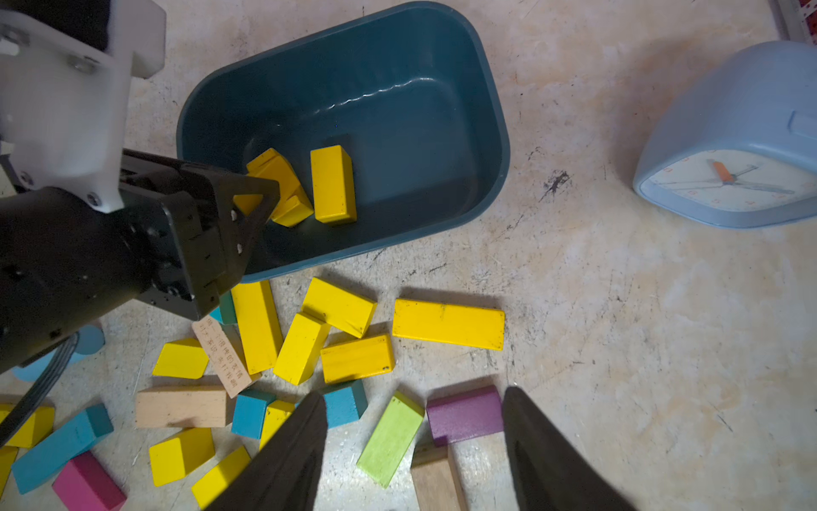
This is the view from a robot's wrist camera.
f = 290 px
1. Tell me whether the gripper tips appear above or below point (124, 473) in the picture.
Above.
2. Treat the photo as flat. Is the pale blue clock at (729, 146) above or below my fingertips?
Above.
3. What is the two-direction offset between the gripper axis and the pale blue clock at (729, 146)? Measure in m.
Right by 0.180 m / up by 0.065 m.
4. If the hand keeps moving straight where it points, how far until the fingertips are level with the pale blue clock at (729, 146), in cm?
About 10.9 cm.
